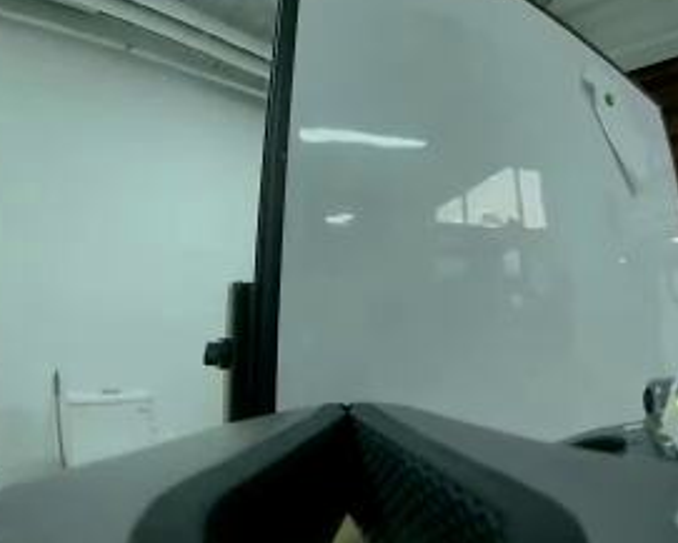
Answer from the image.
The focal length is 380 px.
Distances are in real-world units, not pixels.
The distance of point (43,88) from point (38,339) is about 1.29 m.
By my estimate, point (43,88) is 1.52 m from the camera.
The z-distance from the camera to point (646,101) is 0.83 m.
